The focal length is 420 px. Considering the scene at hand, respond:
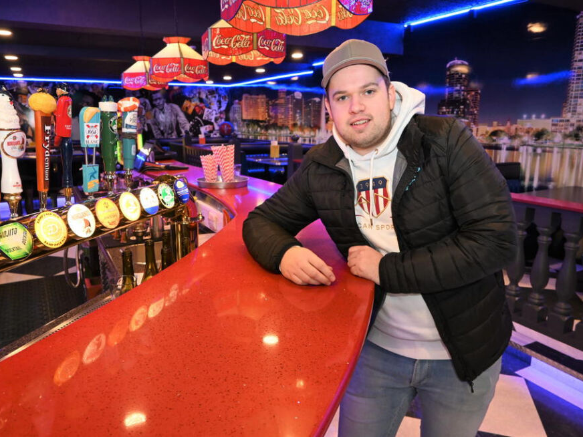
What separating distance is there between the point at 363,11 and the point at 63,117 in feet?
5.05

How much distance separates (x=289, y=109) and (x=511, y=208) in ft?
37.1

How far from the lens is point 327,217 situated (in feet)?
4.07

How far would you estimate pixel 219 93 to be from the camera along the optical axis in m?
15.1

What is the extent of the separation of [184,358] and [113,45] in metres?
8.41

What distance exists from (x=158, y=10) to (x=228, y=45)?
3.37 meters

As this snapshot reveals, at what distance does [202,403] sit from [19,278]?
13.9 feet

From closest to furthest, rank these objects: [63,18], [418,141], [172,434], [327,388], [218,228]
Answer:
[172,434]
[327,388]
[418,141]
[218,228]
[63,18]

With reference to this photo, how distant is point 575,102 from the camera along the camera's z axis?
4.78 meters

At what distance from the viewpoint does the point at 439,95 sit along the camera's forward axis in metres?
6.49

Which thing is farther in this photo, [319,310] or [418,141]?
[418,141]

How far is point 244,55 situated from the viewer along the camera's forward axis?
403cm

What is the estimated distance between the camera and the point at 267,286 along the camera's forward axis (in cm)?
102

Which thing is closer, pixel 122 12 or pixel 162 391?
pixel 162 391

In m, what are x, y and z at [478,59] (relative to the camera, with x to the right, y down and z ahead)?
(2.57, -2.19, 5.86)

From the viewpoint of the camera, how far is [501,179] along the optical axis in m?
1.08

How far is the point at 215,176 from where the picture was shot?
9.46ft

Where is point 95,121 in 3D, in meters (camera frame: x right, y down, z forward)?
(-0.55, -0.27, 1.17)

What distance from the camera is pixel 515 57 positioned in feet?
17.7

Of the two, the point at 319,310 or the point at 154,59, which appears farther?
the point at 154,59

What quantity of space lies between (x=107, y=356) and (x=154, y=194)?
77 centimetres

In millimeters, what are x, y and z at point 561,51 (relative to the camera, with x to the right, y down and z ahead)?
(3088, -1914, 4882)

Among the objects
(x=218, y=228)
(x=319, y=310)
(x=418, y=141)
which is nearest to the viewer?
(x=319, y=310)
